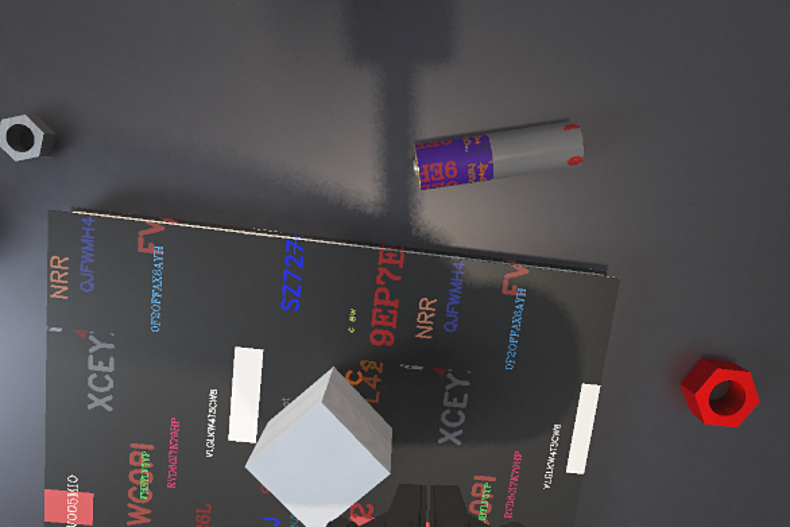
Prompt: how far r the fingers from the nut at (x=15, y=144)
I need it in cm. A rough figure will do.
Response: 21 cm.

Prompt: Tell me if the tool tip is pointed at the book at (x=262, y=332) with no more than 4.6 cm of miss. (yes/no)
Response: No.

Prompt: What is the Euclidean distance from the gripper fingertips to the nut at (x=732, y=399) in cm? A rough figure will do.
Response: 16 cm.

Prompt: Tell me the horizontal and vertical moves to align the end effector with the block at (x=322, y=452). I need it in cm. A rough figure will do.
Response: 4 cm to the left and 0 cm up.

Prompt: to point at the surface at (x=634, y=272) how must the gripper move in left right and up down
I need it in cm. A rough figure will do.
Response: 9 cm to the right and 5 cm up.

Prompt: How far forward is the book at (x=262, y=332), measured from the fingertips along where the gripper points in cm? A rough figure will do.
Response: 7 cm.

